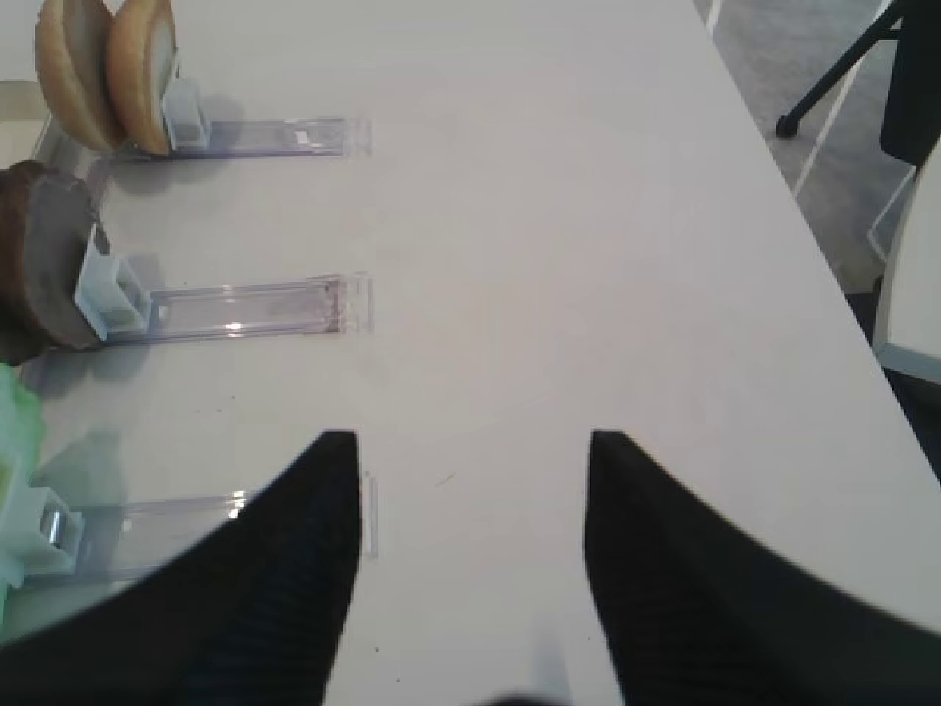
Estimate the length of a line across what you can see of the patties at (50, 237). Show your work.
Physical span ≈ 7.2 cm
Endpoints: (50, 168), (50, 347)
Span in the image = 347 - 168 = 179 px
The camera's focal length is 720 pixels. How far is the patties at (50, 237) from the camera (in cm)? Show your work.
Depth = focal length * physical span / span in the image = 720 * 7.2 / 179 = 29.0 cm
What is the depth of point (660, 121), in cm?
47.7
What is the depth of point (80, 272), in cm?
30.4
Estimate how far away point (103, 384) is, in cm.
32.5
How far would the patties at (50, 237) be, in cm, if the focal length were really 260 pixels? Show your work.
Depth = focal length * physical span / span in the image = 260 * 7.2 / 179 = 10.5 cm
